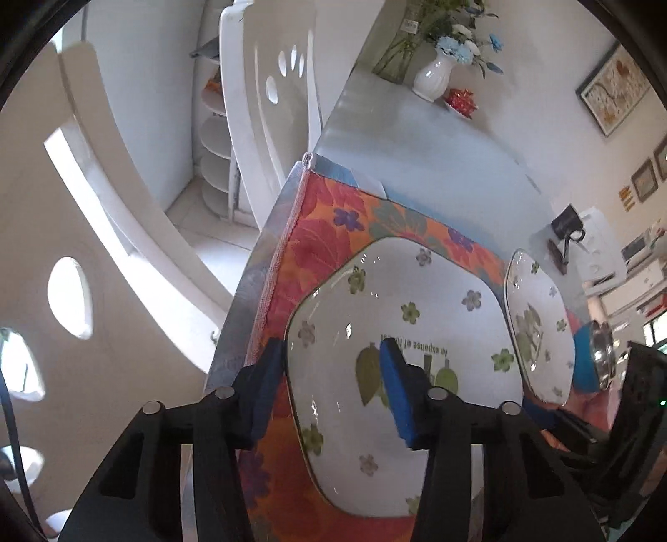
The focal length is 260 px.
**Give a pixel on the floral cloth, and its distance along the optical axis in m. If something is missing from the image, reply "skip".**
<325, 225>, 0.196 meters

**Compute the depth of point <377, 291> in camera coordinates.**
approximately 0.169 meters

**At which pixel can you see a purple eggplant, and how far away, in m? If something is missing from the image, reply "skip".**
skip

